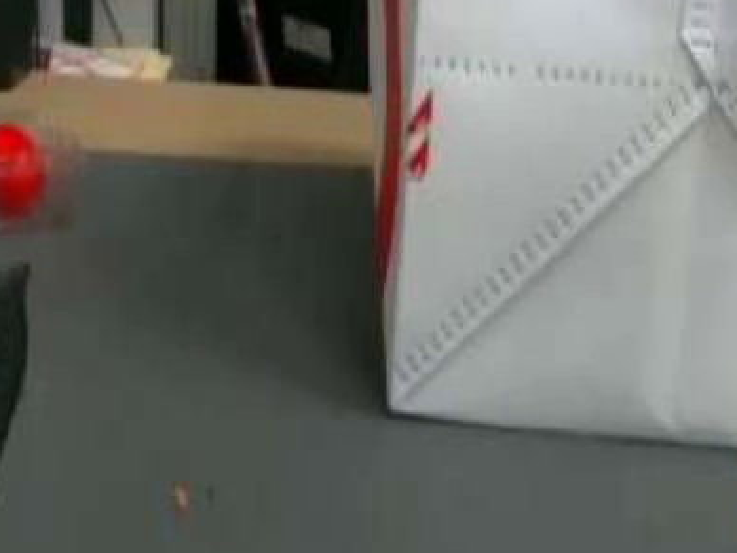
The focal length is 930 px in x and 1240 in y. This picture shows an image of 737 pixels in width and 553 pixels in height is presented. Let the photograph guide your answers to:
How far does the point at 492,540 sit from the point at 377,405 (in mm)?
76

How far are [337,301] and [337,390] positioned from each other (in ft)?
0.251

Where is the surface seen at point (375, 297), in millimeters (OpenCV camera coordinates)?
(3, 7, 424)

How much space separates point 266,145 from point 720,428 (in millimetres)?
401

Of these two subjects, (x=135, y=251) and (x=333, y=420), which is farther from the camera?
(x=135, y=251)

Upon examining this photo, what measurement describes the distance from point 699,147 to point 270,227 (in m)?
0.255

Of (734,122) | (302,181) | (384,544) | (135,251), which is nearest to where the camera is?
(384,544)

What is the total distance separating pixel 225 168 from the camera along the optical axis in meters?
0.589

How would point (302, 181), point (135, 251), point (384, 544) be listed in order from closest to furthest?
point (384, 544)
point (135, 251)
point (302, 181)

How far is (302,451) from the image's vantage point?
0.999ft

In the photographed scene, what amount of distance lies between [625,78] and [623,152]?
0.060ft

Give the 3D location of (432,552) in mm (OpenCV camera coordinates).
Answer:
(18, 58, 262)

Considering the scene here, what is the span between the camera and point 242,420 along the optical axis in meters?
0.319

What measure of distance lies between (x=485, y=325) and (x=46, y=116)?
0.462 metres

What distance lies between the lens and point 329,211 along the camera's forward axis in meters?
0.527

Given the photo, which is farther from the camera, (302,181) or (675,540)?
(302,181)

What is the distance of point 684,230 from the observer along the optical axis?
12.17 inches

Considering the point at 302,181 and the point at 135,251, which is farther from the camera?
the point at 302,181

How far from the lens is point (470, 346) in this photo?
31.9 centimetres

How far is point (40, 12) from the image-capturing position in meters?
1.407

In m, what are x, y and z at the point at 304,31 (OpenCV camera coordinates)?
(-0.186, -0.539, 2.665)

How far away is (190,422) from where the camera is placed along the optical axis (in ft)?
1.028

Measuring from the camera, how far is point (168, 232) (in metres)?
0.481
